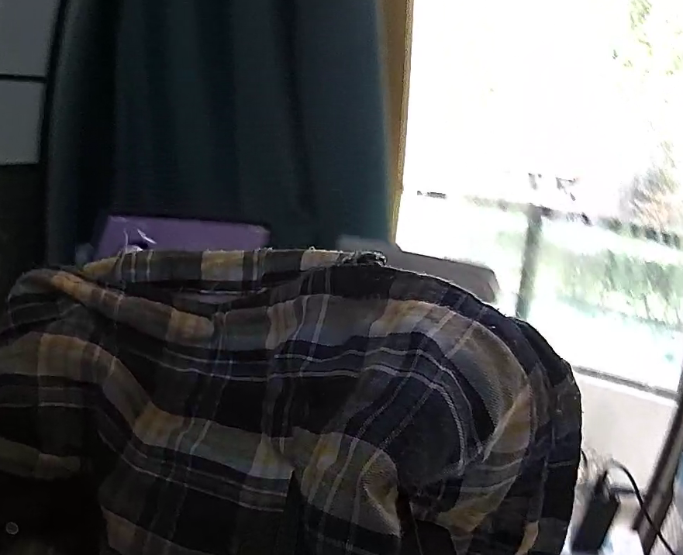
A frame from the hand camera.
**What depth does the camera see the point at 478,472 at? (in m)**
0.093m or so.

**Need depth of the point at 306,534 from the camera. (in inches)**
Estimated at 3.2in.

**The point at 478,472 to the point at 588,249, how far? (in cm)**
Roughly 48.1cm.

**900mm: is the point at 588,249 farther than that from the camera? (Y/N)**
N.

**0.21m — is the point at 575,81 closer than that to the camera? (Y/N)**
N.

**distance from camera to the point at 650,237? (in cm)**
I'd estimate 45.7cm.

